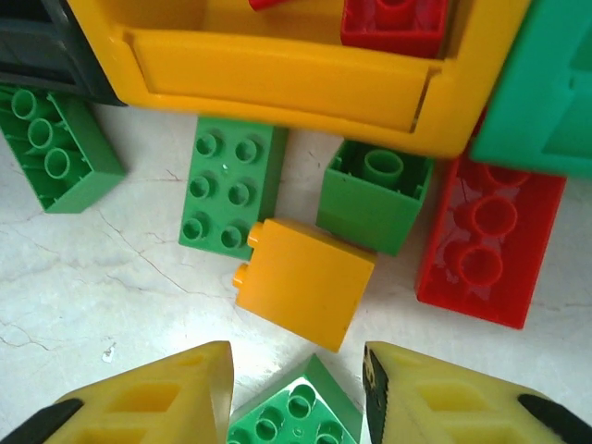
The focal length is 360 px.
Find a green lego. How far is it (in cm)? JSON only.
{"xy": [296, 421], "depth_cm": 13.4}
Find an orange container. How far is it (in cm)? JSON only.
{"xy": [277, 74], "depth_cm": 10.7}
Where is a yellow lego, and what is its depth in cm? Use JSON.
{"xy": [305, 277], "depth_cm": 11.8}
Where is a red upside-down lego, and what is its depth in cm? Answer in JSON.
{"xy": [486, 240], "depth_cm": 11.4}
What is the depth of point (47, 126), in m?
0.159
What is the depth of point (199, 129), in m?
0.139
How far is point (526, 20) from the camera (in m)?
0.075
